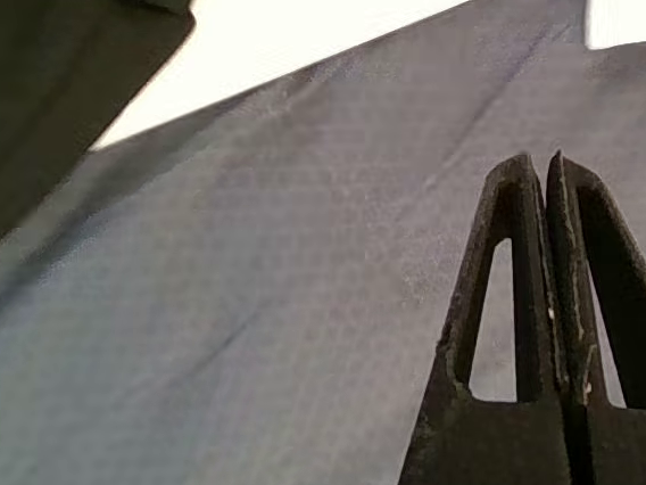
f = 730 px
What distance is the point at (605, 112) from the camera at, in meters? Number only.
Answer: 0.301
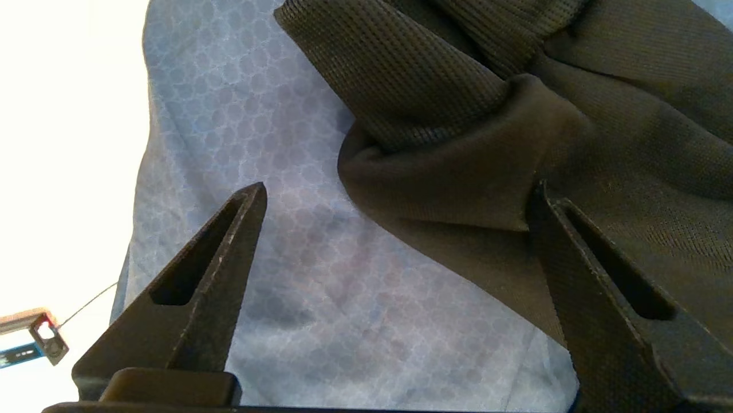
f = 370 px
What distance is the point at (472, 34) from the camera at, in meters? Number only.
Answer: 0.127
